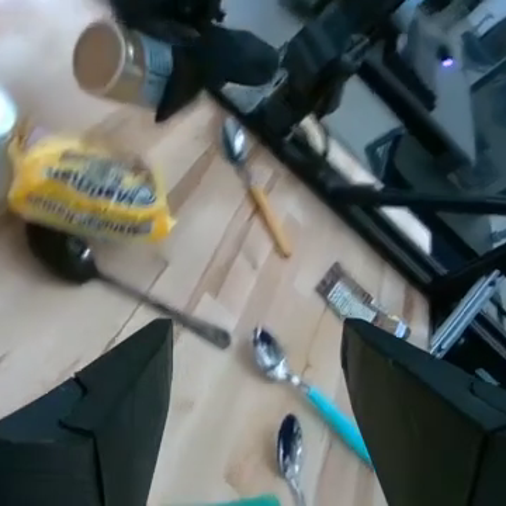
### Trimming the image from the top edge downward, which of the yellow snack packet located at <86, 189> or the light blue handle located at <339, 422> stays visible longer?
The light blue handle

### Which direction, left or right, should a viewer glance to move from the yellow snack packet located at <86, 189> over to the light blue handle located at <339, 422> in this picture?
Right

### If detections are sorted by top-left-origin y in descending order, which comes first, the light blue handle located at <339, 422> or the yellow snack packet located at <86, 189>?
The light blue handle

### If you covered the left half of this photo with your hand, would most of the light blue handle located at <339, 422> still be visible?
Yes

